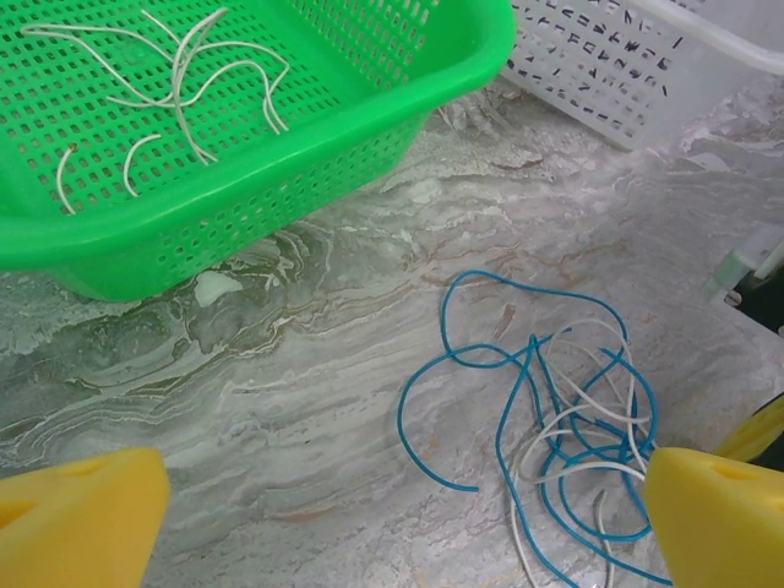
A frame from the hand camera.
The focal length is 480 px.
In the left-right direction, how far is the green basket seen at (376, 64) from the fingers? 1.7 centimeters to the left to line up with the green basket seen at (376, 64).
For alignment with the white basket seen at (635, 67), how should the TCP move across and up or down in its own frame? Aligning the claw with the white basket seen at (635, 67) in the end effector's frame takes 13.6 centimeters to the right and 7.1 centimeters up.
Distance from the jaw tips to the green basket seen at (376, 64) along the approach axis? It's 25.3 centimeters.
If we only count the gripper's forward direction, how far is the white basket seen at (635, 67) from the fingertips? 24.5 centimeters ahead.
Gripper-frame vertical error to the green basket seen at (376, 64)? The up/down offset of the green basket seen at (376, 64) from the tool axis, in the gripper's own frame, is 7.3 centimeters up.
